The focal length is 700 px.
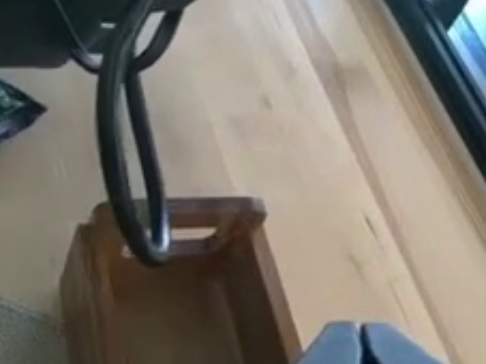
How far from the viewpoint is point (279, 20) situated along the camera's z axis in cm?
47.0

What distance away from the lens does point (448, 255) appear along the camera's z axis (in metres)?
0.398

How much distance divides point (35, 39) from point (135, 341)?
5.03 inches

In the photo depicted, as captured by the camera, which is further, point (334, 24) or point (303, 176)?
point (334, 24)

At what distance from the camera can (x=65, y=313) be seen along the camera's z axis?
0.291 m

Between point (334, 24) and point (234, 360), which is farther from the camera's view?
point (334, 24)

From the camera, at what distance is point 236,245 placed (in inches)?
11.81

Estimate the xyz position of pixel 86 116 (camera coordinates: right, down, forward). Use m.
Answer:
(-0.078, -0.032, 0.365)

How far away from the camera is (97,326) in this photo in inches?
9.85

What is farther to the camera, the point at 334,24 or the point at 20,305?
the point at 334,24

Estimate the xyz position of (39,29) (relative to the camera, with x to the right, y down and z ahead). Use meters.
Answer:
(-0.067, -0.050, 0.240)

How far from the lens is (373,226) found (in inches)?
15.38

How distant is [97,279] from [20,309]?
55 mm

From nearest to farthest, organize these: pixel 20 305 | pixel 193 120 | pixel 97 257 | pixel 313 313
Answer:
pixel 97 257 → pixel 20 305 → pixel 313 313 → pixel 193 120

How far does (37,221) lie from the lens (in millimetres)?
320

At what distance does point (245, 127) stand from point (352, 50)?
12.3 centimetres

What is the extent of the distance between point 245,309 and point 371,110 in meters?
0.199

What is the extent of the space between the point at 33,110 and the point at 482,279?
263 mm

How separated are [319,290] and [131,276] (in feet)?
0.322

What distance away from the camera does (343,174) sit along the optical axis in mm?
407

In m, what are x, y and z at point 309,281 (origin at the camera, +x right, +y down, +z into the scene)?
(0.035, 0.051, 0.352)

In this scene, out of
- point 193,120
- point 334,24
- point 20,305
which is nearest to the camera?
point 20,305

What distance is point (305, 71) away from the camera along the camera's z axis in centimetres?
44.9
